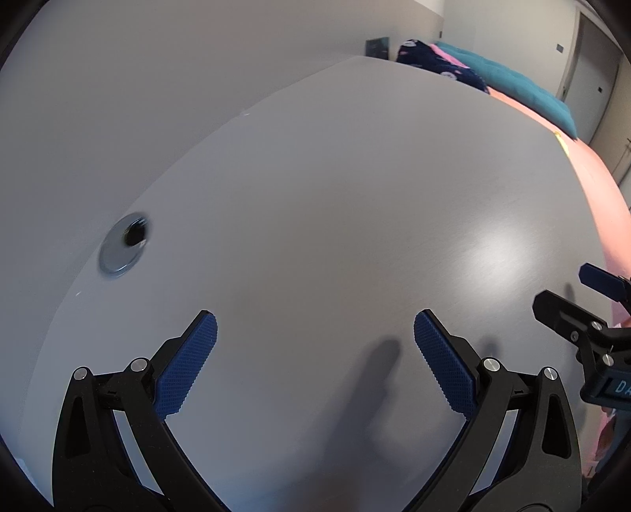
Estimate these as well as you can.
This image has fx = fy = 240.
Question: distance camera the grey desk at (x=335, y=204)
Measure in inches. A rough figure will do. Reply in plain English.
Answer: Depth: 7 inches.

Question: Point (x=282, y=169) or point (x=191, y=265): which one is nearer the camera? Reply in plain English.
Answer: The nearer one is point (x=191, y=265).

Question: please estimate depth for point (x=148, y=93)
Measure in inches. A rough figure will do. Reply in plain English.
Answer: The camera is 6 inches from point (x=148, y=93).

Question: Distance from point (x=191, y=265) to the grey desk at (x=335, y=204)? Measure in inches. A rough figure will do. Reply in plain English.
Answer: About 4 inches, straight-line.

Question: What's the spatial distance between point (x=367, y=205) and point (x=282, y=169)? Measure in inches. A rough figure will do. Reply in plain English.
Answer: Roughly 3 inches in a straight line.

